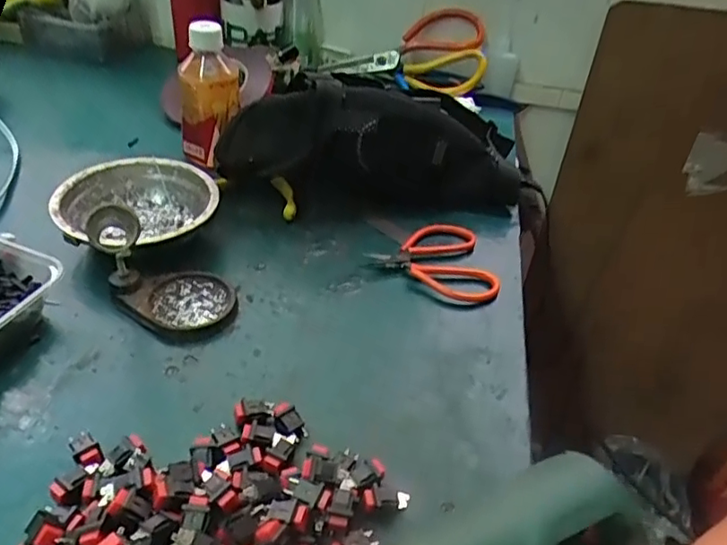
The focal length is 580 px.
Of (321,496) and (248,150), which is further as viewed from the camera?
(248,150)

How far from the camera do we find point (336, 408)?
1.220 feet

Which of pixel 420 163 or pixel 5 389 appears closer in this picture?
pixel 5 389

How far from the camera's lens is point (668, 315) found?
0.89m

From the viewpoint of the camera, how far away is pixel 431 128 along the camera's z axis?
50.8cm

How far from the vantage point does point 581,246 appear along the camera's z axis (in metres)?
0.80

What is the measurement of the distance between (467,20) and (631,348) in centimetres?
62.5

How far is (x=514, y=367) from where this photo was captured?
1.345 feet

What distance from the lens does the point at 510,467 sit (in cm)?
34.8

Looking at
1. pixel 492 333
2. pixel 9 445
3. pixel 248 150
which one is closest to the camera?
pixel 9 445

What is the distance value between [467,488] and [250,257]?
0.26 meters

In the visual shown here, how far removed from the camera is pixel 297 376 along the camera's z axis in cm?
39.6

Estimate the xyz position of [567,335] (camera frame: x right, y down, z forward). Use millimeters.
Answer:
(327, 101, 935)

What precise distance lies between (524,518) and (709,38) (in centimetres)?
49.0

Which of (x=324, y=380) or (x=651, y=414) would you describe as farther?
(x=651, y=414)

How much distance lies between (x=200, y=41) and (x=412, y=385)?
36.9cm

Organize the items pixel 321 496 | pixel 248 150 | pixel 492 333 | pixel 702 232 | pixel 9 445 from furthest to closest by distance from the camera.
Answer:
pixel 702 232 > pixel 248 150 > pixel 492 333 > pixel 9 445 > pixel 321 496

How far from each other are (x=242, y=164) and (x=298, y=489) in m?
0.30

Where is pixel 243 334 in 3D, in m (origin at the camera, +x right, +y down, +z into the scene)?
(-0.087, 0.045, 0.422)

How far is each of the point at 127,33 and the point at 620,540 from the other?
2.692 ft

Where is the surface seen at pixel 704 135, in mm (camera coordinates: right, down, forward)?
(380, -153, 652)

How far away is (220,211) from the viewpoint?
1.688 feet

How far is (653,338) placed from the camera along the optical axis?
0.94 metres
